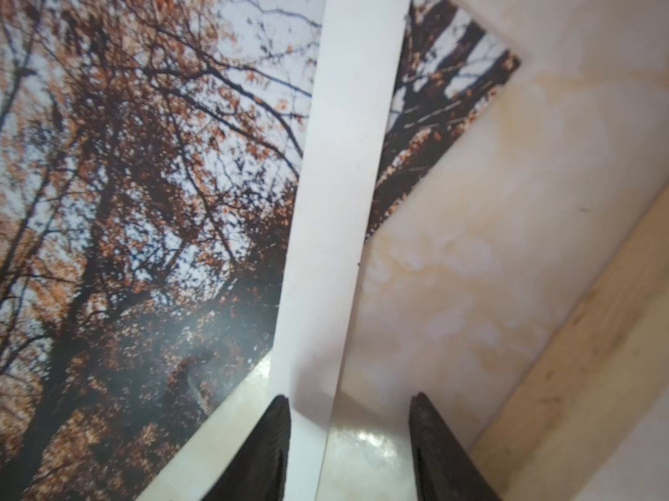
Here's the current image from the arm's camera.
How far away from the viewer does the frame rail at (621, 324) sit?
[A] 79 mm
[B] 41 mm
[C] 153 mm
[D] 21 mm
A
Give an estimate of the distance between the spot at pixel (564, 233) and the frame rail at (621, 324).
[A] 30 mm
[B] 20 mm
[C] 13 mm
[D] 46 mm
A
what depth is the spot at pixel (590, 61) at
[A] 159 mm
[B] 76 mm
B
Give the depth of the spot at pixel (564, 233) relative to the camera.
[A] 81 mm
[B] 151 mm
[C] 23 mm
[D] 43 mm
A
